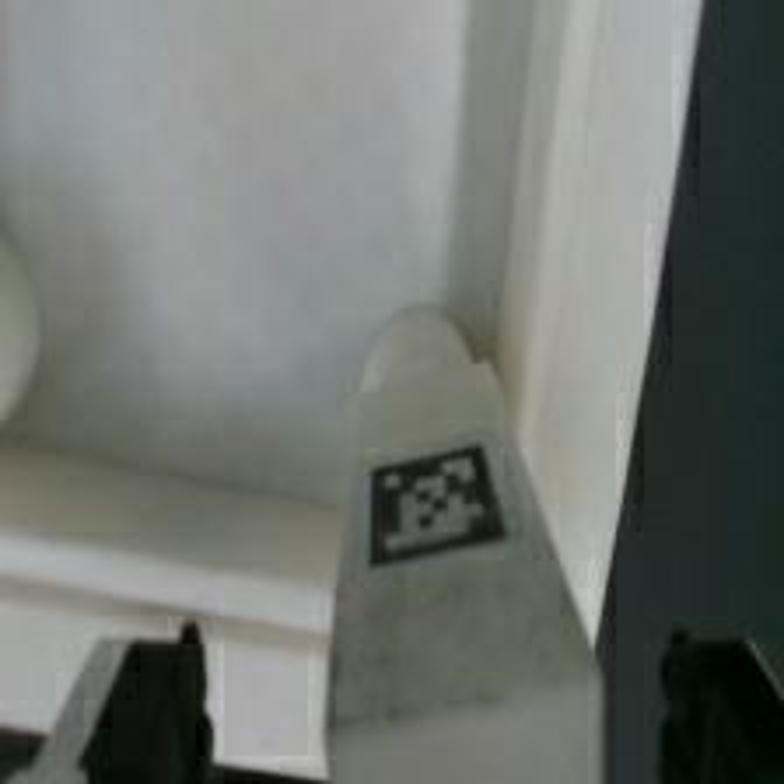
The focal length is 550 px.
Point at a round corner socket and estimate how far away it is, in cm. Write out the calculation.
Location: (418, 337)
Edge pixels: (374, 353), (458, 330)
Span in the image = √((458 - 374)² + (353 - 330)²) = 87 px
Real span ≈ 2.1 cm
Depth = focal length · real span / span in the image = 550 · 2.1 / 87 = 13.3 cm
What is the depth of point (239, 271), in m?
0.138
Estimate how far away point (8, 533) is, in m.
0.121
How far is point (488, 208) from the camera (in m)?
0.140
